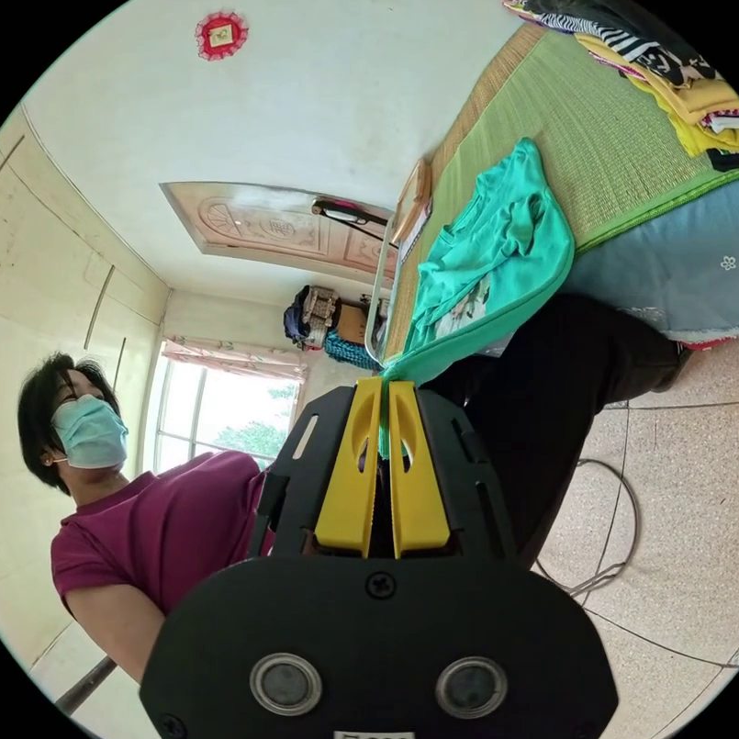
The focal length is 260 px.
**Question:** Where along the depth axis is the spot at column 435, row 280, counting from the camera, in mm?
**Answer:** The spot at column 435, row 280 sits about 664 mm away.

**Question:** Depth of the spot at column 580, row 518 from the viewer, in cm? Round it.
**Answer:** Its depth is about 52 cm.

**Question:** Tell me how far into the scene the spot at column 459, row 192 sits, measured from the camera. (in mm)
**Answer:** I'd estimate 646 mm.

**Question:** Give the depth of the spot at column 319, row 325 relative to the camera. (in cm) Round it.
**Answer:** I'd say 233 cm.

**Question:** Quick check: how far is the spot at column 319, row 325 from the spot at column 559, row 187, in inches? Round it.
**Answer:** It comes to 87 in.

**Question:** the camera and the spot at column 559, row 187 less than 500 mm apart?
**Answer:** Yes.

